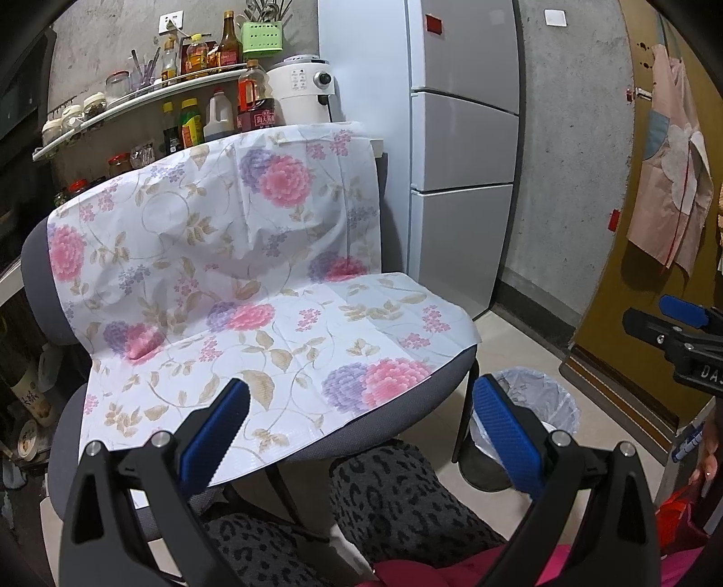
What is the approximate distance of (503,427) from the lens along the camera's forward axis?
0.264 feet

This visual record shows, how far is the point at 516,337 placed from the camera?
3.506 ft

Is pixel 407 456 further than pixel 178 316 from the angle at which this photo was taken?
No

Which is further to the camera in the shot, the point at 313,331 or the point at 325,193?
the point at 325,193

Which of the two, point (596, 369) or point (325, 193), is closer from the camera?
point (325, 193)

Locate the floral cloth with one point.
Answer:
(217, 253)

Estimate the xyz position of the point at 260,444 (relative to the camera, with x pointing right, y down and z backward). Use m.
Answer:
(-0.124, 0.172, -0.297)

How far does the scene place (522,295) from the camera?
3.585ft

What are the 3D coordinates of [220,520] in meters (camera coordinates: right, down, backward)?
(-0.186, 0.286, -0.248)

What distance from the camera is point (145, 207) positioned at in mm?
367

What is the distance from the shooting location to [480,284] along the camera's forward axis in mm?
1026

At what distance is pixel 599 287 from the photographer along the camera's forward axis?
71.7 cm

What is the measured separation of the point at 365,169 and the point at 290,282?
11.92 inches

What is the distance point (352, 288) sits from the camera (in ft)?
1.923

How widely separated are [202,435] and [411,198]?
719 millimetres

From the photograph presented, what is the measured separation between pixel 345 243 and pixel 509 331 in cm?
87.2

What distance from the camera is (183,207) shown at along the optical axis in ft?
1.340

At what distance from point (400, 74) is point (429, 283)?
23.87 inches
